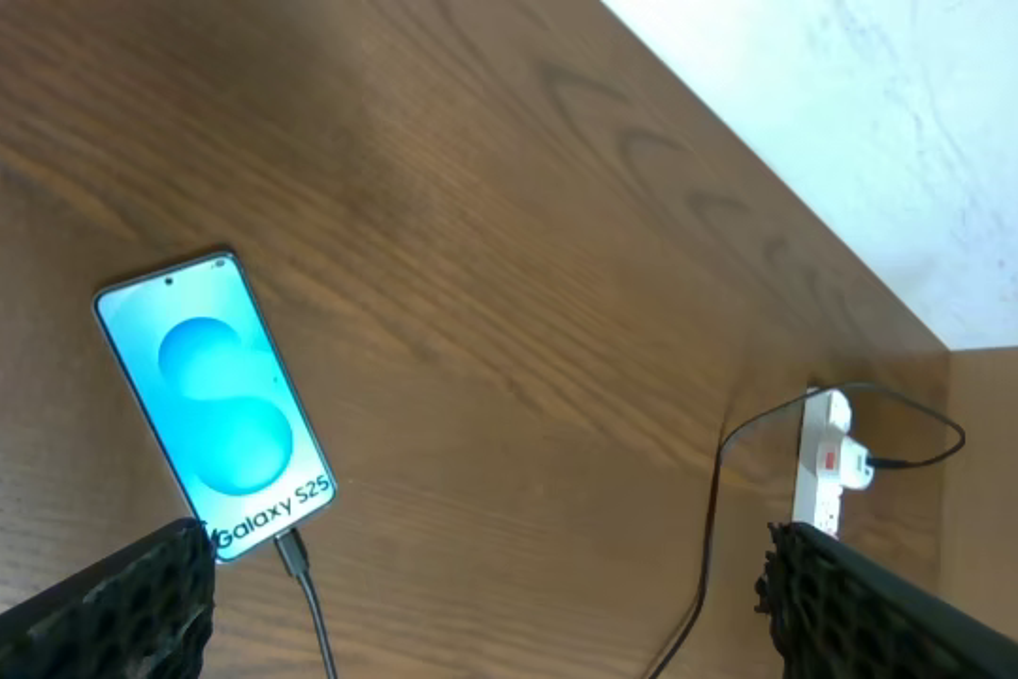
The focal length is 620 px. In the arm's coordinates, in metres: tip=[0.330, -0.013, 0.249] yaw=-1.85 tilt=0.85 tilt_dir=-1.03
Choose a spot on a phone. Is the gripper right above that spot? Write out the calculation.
Phone: at (178, 317)
Where the gripper would land: (160, 461)
Gap right in the picture ≈ 0.002 m
Gap up in the picture ≈ 0.069 m
Picture right, in the arm's axes = (cos(yaw), sin(yaw)) = (cos(-1.85), sin(-1.85)) = (-0.276, -0.961)
Picture up, in the arm's axes = (-sin(yaw), cos(yaw)) = (0.961, -0.276)
Move = gap right × picture right + gap up × picture up = 0.002 × (-0.276, -0.961) + 0.069 × (0.961, -0.276) = (0.066, -0.021) m
New position = tip + move = (0.330, -0.013) + (0.066, -0.021) = (0.396, -0.034) m
Distance to move = √(0.066² + (-0.021)²) = 0.069 m
Lined up (within 0.02 m)? 0.069 ≥ 0.02, so no
